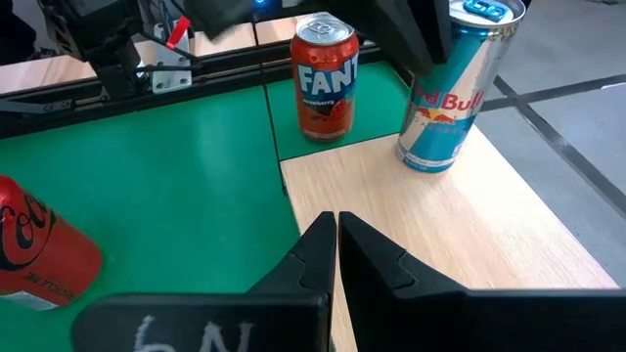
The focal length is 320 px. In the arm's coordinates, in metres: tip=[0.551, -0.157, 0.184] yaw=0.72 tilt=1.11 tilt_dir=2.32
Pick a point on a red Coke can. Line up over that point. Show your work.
Red Coke can: pixel (40, 255)
Where the gripper would land: below the picture
Gap right in the picture: about -0.206 m
Gap up in the picture: about 0.046 m
Picture right, in the arm's axes = (cos(yaw), sin(yaw)) = (cos(0.72), sin(0.72)) = (0.752, 0.659)
Picture up, in the arm's axes = (-sin(yaw), cos(yaw)) = (-0.659, 0.752)
Move = gap right * picture right + gap up * picture up = -0.206 * (0.752, 0.659) + 0.046 * (-0.659, 0.752) = (-0.185, -0.101) m
Target = tip + move = (0.551, -0.157) + (-0.185, -0.101) = (0.366, -0.258) m
Distance to move = sqrt((-0.185)^2 + (-0.101)^2) = 0.211 m
Lined up already (within 0.02 m)? 0.211 >= 0.02, so no
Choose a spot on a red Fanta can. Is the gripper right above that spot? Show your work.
Red Fanta can: pixel (325, 79)
Where the gripper would land: below the picture
Gap right in the picture: about -0.002 m
Gap up in the picture: about 0.210 m
Picture right, in the arm's axes = (cos(yaw), sin(yaw)) = (cos(0.72), sin(0.72)) = (0.752, 0.659)
Picture up, in the arm's axes = (-sin(yaw), cos(yaw)) = (-0.659, 0.752)
Move = gap right * picture right + gap up * picture up = -0.002 * (0.752, 0.659) + 0.210 * (-0.659, 0.752) = (-0.140, 0.157) m
Target = tip + move = (0.551, -0.157) + (-0.140, 0.157) = (0.411, 0.000) m
Distance to move = sqrt((-0.140)^2 + 0.157^2) = 0.210 m
Lined up (within 0.02 m)? 0.210 >= 0.02, so no
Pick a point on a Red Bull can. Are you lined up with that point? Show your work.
Red Bull can: pixel (455, 93)
Where the gripper would land: below the picture
Gap right in the picture: about 0.082 m
Gap up in the picture: about 0.122 m
Picture right, in the arm's axes = (cos(yaw), sin(yaw)) = (cos(0.72), sin(0.72)) = (0.752, 0.659)
Picture up, in the arm's axes = (-sin(yaw), cos(yaw)) = (-0.659, 0.752)
Move = gap right * picture right + gap up * picture up = 0.082 * (0.752, 0.659) + 0.122 * (-0.659, 0.752) = (-0.019, 0.146) m
Target = tip + move = (0.551, -0.157) + (-0.019, 0.146) = (0.532, -0.011) m
Distance to move = sqrt((-0.019)^2 + 0.146^2) = 0.147 m
Lined up (within 0.02 m)? 0.147 >= 0.02, so no
